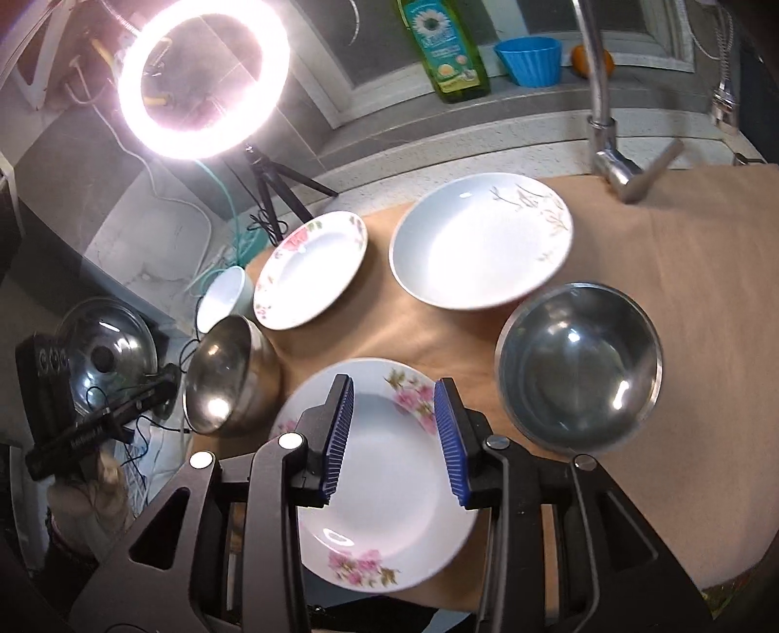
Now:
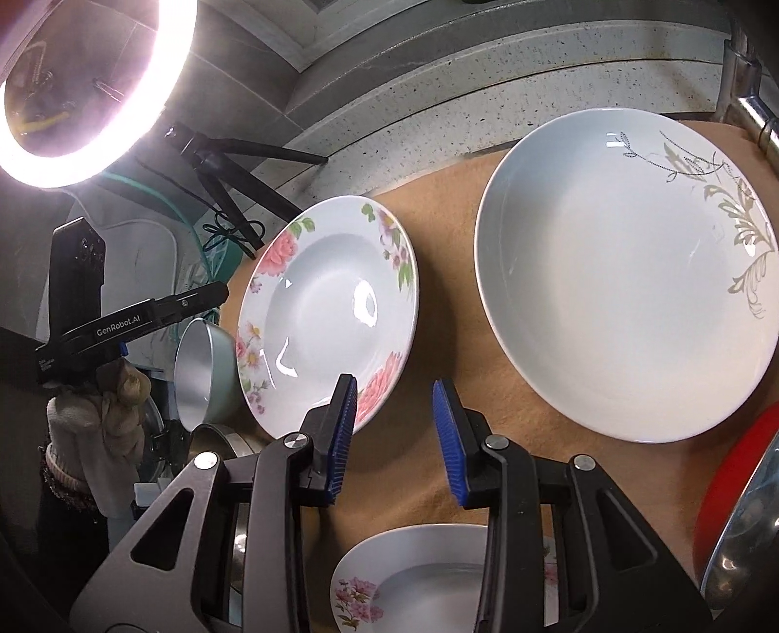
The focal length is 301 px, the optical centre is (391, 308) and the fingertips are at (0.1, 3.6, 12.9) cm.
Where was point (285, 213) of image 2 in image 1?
[306, 218]
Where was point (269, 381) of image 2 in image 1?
[273, 306]
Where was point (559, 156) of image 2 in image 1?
[453, 200]
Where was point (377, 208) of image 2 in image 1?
[357, 218]
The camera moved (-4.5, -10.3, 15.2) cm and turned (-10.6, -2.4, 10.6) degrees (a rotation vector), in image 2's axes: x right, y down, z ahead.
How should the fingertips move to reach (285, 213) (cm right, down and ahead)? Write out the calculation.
Match in image 1: (306, 218)
Lens distortion: small
Without the rotation = (306, 218) rotated by (10.6, 2.4, -10.6) degrees = (293, 173)
Parallax in y = 173 - 213 = -40 px
Pixels from centre = 173 - 308 = -135 px
Depth = (focal length * move down - pixels from centre * move ahead) / parallax = (301 * (-10.3) - (-135) * 15.2) / (-40) = (-3100.3 - (-2052)) / (-40) = -1048.3 / (-40) = 26.2 cm
Right of the camera ~ -10.0 cm
Down from the camera ~ -9.0 cm
From the fingertips = (right, down, depth) - fingertips = (-10.0, -9.0, 26.2) - (0.1, 3.6, 12.9) = (-10.1, -12.6, 13.3) cm
Between the fingers? no
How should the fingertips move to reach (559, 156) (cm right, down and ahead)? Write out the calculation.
Match in image 1: (453, 200)
Lens distortion: too large to triangulate
Depth ~ 14.1 cm
Right of the camera ~ 10.0 cm
Down from the camera ~ -9.0 cm
From the fingertips = (right, down, depth) - fingertips = (10.0, -9.0, 14.1) - (0.1, 3.6, 12.9) = (9.9, -12.6, 1.2) cm
Between the fingers? no
